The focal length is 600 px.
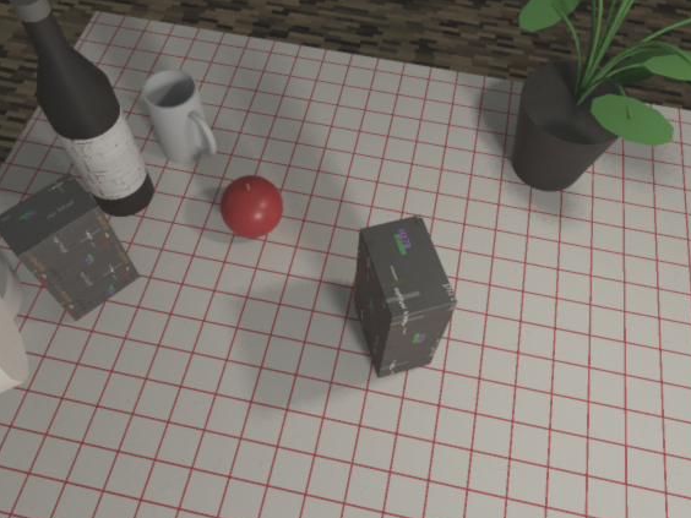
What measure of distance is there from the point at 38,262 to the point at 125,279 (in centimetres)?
13.2

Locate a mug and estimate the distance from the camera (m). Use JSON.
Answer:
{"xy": [179, 119], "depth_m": 0.755}

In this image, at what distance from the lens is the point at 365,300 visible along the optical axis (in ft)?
2.12

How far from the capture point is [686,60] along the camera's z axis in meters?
0.56

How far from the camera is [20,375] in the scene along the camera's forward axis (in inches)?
15.91

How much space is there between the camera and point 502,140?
2.838 feet

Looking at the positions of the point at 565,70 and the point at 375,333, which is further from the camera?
the point at 565,70

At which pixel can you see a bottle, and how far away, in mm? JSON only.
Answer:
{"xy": [83, 112], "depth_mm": 624}

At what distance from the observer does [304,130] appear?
2.836ft

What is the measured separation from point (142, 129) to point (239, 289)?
297mm

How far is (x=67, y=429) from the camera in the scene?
65.0 centimetres

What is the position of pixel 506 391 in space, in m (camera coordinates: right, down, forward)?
(0.183, 0.150, 0.684)

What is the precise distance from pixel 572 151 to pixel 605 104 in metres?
0.12

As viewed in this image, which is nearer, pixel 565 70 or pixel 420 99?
pixel 565 70

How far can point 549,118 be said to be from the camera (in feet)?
2.38

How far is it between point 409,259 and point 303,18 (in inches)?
60.10

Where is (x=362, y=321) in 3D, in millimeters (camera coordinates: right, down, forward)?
(19, 73, 702)

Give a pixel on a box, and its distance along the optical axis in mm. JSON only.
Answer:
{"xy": [401, 295], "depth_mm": 552}

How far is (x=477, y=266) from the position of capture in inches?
30.03
